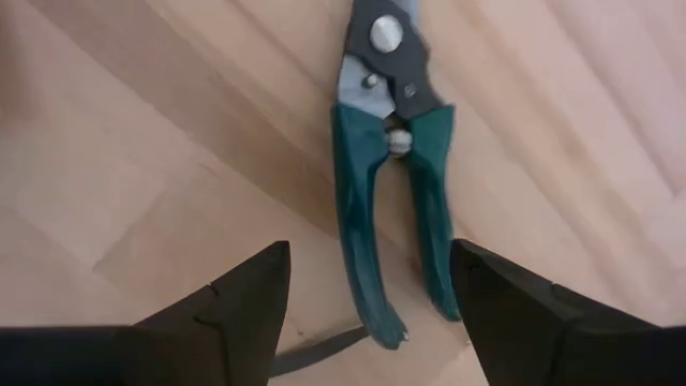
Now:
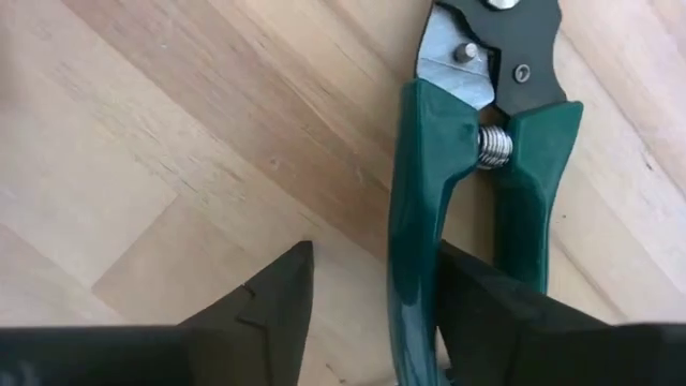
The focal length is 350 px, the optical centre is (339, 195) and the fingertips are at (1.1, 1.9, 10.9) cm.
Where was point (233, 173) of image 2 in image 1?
[209, 168]
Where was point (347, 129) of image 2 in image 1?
[294, 134]
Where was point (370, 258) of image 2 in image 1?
[324, 235]
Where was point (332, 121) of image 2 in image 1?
[283, 128]
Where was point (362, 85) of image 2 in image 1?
[302, 100]
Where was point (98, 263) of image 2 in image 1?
[98, 245]
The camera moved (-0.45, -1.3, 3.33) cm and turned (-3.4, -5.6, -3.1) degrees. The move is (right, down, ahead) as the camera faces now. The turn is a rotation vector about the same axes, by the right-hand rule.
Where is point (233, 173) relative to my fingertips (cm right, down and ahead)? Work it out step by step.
Same point in image 1: (209, 168)
Lens distortion: small
With the camera's turn undone = (209, 168) rotated by (3.4, 5.6, 3.1) degrees = (248, 142)
Shift in y = 142 - 173 = -31 px
Pixels from centre = 142 - 195 = -53 px
Depth = (focal length * move down - pixels from centre * move ahead) / shift = (350 * (-1.3) - (-53) * 3.33) / (-31) = (-455 - (-176.49)) / (-31) = -278.51 / (-31) = 9.0 cm
Right of the camera = (x - centre x) * depth / focal length = (233 - 339) * 9.0 / 350 = -2.7 cm
Down from the camera = (y - centre y) * depth / focal length = (173 - 195) * 9.0 / 350 = -0.6 cm
From the fingertips = (right, down, depth) - fingertips = (-2.7, -0.6, 9.0) - (1.1, 1.9, 10.9) = (-3.8, -2.5, -1.9) cm
Between the fingers? no
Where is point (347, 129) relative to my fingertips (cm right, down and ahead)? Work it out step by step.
Same point in image 1: (294, 134)
Lens distortion: small
With the camera's turn undone = (294, 134) rotated by (3.4, 5.6, 3.1) degrees = (332, 111)
Shift in y = 111 - 129 = -18 px
Pixels from centre = 111 - 195 = -84 px
Depth = (focal length * move down - pixels from centre * move ahead) / shift = (350 * (-1.3) - (-84) * 3.33) / (-18) = (-455 - (-279.72)) / (-18) = -175.28 / (-18) = 9.7 cm
Right of the camera = (x - centre x) * depth / focal length = (347 - 339) * 9.7 / 350 = 0.2 cm
Down from the camera = (y - centre y) * depth / focal length = (129 - 195) * 9.7 / 350 = -1.8 cm
From the fingertips = (right, down, depth) - fingertips = (0.2, -1.8, 9.7) - (1.1, 1.9, 10.9) = (-0.9, -3.7, -1.2) cm
Between the fingers? no
